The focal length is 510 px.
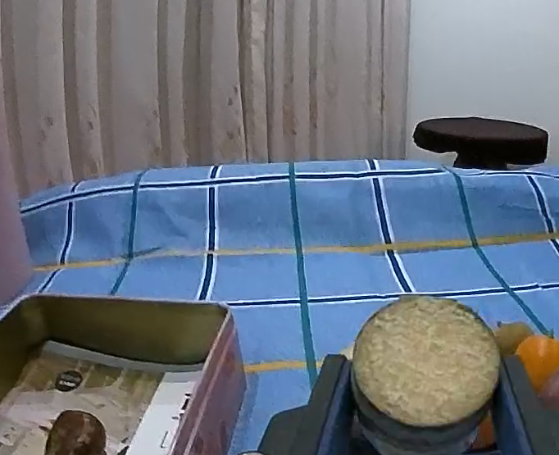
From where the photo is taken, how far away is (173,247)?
1.478ft

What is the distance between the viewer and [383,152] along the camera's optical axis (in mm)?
2481

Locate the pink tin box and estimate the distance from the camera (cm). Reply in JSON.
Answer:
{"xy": [4, 331], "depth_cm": 27.2}

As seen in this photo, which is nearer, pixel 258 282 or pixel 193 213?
pixel 258 282

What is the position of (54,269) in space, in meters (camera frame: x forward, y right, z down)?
(0.447, -0.218, 0.037)

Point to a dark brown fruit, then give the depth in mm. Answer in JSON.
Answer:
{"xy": [78, 449], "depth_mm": 196}

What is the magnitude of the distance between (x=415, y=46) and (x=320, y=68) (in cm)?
87.5

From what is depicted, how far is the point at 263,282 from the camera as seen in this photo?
15.55 inches

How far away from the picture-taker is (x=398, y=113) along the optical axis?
2531 mm

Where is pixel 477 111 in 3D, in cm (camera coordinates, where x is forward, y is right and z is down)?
(249.0, 103.2, -63.3)

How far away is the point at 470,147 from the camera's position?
2.010 metres

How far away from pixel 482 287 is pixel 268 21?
1446 millimetres

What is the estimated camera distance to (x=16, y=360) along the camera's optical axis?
0.283m

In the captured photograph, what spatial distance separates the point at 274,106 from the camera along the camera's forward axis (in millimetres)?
1727

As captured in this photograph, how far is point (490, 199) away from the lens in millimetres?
436

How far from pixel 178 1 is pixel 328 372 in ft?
4.560

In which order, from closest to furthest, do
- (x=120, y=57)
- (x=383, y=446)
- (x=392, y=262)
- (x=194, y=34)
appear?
(x=383, y=446)
(x=392, y=262)
(x=120, y=57)
(x=194, y=34)

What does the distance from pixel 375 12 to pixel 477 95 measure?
0.738 meters

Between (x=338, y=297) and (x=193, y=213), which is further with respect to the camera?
(x=193, y=213)
